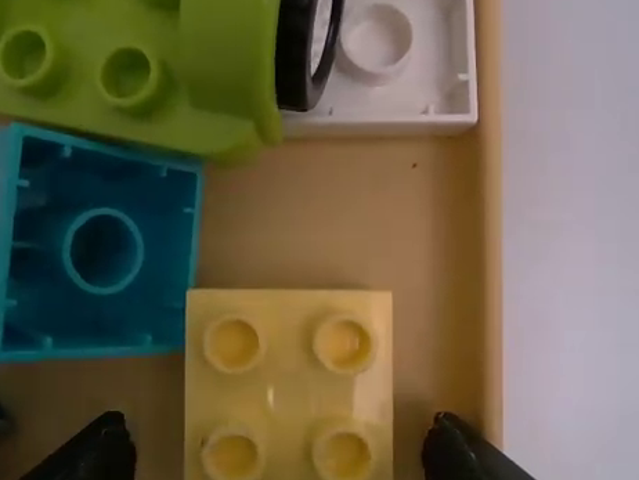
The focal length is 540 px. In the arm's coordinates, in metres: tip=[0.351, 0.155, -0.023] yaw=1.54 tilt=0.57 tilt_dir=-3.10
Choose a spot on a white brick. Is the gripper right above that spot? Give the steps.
White brick: pixel (429, 35)
Where the gripper would land: (277, 443)
Offset right in the image ≈ 0.027 m
Offset up in the image ≈ 0.071 m
Image right, in the arm's axes = (cos(yaw), sin(yaw)) = (cos(1.54), sin(1.54)) = (0.031, 1.000)
Image up, in the arm's axes = (-sin(yaw), cos(yaw)) = (-1.000, 0.031)
Move = offset right × image right + offset up × image up = 0.027 × (0.031, 1.000) + 0.071 × (-1.000, 0.031) = (-0.070, 0.029) m
Target = tip + move = (0.351, 0.155) + (-0.070, 0.029) = (0.281, 0.184) m
Distance to move = √((-0.070)² + 0.029²) = 0.076 m
Lined up (within 0.02 m)? 0.076 ≥ 0.02, so no
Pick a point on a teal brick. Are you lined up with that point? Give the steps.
Teal brick: pixel (103, 251)
Where the gripper would land: (277, 443)
Offset right in the image ≈ -0.028 m
Offset up in the image ≈ 0.032 m
Image right, in the arm's axes = (cos(yaw), sin(yaw)) = (cos(1.54), sin(1.54)) = (0.031, 1.000)
Image up, in the arm's axes = (-sin(yaw), cos(yaw)) = (-1.000, 0.031)
Move = offset right × image right + offset up × image up = -0.028 × (0.031, 1.000) + 0.032 × (-1.000, 0.031) = (-0.033, -0.027) m
Target = tip + move = (0.351, 0.155) + (-0.033, -0.027) = (0.318, 0.128) m
Distance to move = √((-0.033)² + (-0.027)²) = 0.043 m
Lined up (within 0.02 m)? 0.043 ≥ 0.02, so no
